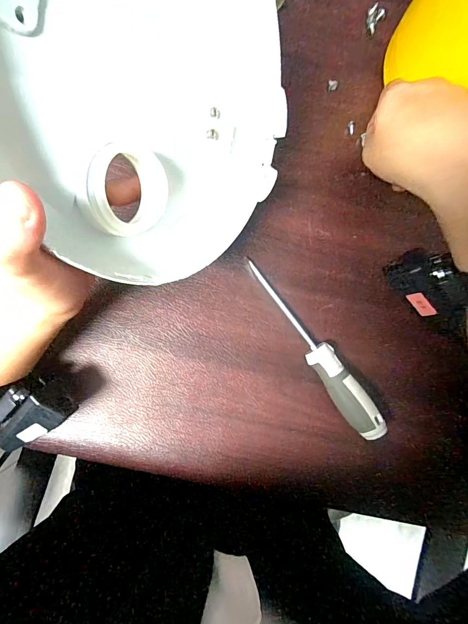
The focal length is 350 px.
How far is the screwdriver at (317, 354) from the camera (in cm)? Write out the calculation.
Edge pixels: (247, 261), (380, 438)
Actual size across the view ≈ 19.3 cm
Apparent size = √((380 − 247)² + (438 − 261)²) = 221 px
Distance = focal length × actual size ÷ apparent size = 350 × 19.3 ÷ 221 = 30.6 cm
